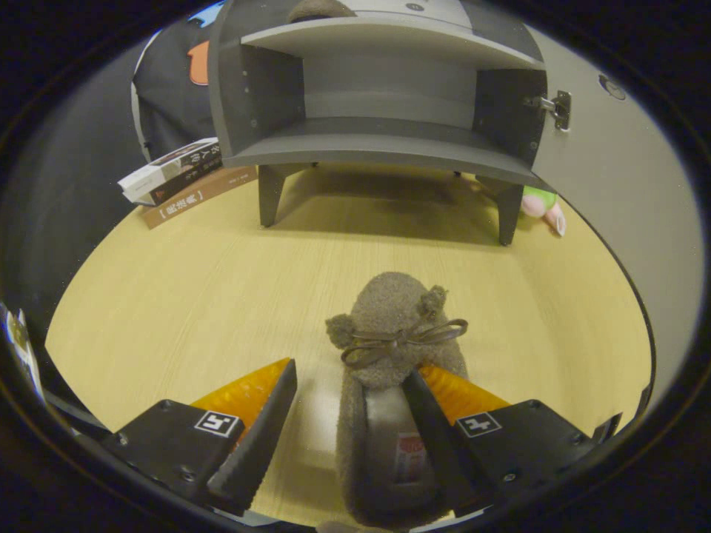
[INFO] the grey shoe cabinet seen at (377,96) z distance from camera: 0.367 m
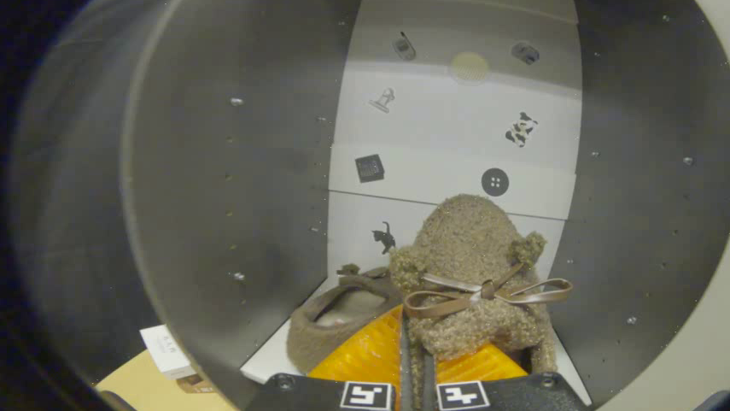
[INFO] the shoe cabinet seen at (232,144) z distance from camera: 0.207 m
